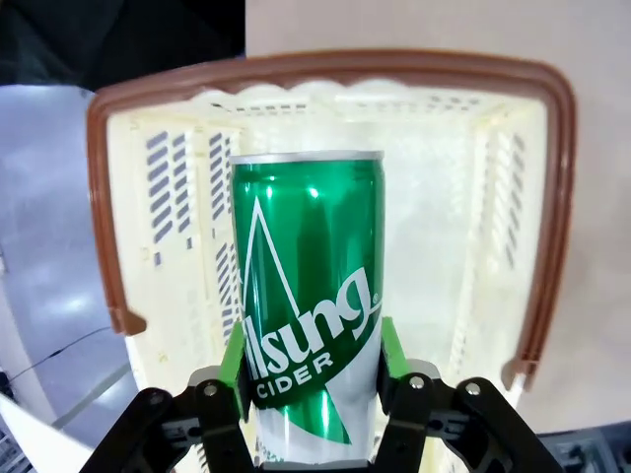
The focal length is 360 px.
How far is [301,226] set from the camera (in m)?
0.098

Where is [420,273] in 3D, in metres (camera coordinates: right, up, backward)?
(0.108, -0.031, -0.353)

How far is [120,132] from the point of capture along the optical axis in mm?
189

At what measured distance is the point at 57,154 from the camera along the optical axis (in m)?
1.551

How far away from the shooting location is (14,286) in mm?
2013

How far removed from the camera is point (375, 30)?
30.3cm

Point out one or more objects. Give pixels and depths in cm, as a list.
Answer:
- Shopping basket (104, 196): 18.7 cm
- green can (305, 266): 10.1 cm

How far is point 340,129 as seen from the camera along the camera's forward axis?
0.336m

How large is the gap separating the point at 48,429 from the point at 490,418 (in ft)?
4.033

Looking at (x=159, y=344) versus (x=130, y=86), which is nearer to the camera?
(x=130, y=86)

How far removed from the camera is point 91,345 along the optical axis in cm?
180.3

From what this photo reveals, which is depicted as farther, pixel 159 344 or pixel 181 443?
pixel 159 344

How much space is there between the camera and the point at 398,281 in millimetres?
361

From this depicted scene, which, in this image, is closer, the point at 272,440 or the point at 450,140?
the point at 272,440

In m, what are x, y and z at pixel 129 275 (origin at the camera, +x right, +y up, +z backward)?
(-0.120, -0.021, -0.211)

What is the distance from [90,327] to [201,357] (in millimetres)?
1962

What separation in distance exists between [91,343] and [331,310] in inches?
88.12

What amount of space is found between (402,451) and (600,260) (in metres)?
0.366
